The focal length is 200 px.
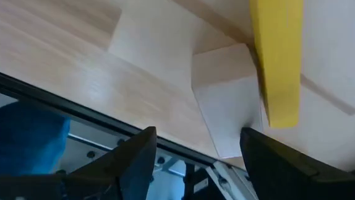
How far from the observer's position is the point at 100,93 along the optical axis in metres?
0.122

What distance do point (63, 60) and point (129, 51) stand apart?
3.7 cm

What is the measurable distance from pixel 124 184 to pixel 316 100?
0.371 feet

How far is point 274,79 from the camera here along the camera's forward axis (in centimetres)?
7.7

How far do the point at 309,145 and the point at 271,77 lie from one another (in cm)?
9.9

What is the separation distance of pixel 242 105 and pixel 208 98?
0.017 m

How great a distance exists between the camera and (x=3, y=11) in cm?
9.1

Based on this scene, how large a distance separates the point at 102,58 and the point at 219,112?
2.59 inches

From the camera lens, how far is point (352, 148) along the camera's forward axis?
0.464 feet

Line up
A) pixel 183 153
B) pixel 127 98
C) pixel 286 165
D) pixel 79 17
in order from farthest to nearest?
pixel 183 153 → pixel 127 98 → pixel 79 17 → pixel 286 165

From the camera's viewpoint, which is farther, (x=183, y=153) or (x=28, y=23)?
(x=183, y=153)

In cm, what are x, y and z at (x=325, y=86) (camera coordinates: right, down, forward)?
(8.1, -0.7, 10.6)

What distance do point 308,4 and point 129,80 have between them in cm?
9.2

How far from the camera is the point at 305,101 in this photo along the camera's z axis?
0.114 meters

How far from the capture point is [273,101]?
0.085m

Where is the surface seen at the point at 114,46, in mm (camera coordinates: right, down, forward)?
(-31, -26, 99)

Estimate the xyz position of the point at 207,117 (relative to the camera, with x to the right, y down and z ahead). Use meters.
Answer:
(0.014, 0.008, 0.093)

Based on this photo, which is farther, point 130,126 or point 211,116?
point 130,126

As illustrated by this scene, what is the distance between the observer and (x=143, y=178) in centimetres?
8.0

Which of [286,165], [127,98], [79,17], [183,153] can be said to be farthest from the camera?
[183,153]

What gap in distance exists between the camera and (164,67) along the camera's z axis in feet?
0.346

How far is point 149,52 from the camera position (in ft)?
0.328

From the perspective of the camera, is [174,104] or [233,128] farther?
[174,104]
